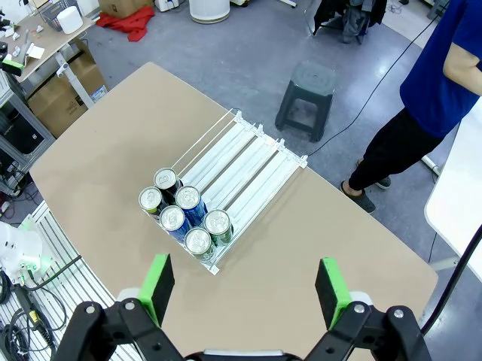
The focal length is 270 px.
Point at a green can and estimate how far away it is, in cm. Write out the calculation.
Pixel: (218, 225)
Endpoints: (209, 233), (230, 221)
Apparent size = sqrt((230 - 209)**2 + (233 - 221)**2) = 24 px
Real size ~ 4.7 cm
Distance = focal length * real size / apparent size = 270 * 4.7 / 24 = 52.9 cm
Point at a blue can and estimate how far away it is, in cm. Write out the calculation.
Pixel: (188, 195)
Endpoints: (184, 210), (201, 198)
Apparent size = sqrt((201 - 184)**2 + (210 - 198)**2) = 21 px
Real size ~ 4.2 cm
Distance = focal length * real size / apparent size = 270 * 4.2 / 21 = 54.0 cm
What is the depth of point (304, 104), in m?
1.856
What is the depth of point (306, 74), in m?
1.465
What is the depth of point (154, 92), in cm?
83.2
